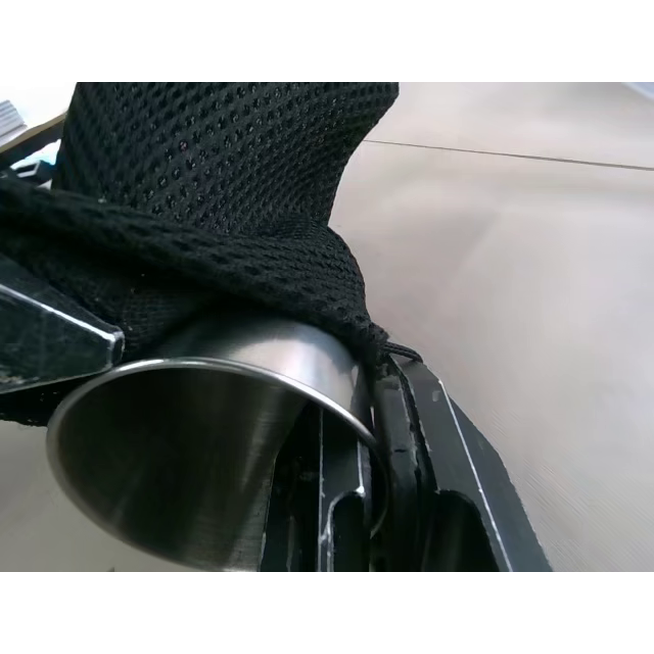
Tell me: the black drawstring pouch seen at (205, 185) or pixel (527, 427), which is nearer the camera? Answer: The black drawstring pouch seen at (205, 185)
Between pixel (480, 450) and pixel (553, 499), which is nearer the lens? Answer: Pixel (480, 450)
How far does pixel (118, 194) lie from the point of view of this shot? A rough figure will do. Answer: ~7 cm
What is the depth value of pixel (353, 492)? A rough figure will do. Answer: ~6 cm
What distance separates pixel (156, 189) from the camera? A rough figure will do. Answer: ~7 cm
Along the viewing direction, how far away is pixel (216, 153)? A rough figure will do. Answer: ~8 cm
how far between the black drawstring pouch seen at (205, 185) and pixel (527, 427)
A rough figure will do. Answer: ~9 cm
